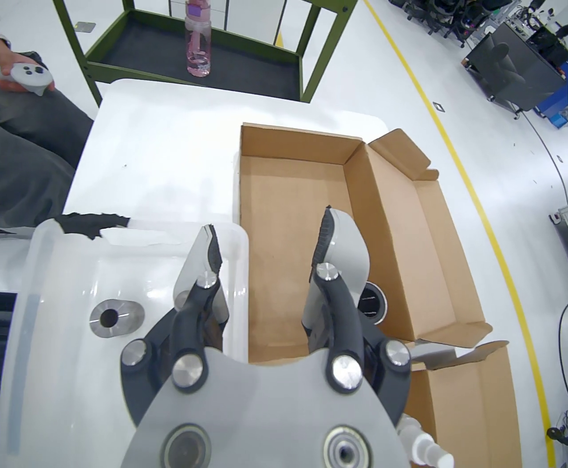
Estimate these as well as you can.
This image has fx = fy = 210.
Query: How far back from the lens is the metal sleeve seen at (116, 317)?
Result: 21.9 centimeters
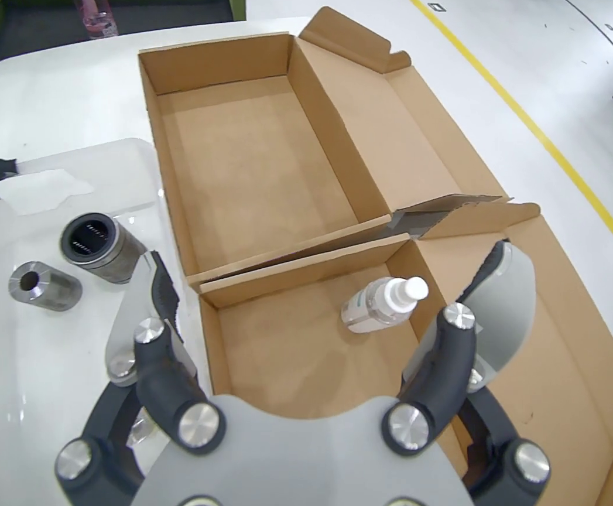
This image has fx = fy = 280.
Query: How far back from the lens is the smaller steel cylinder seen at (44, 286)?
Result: 25.0 centimeters
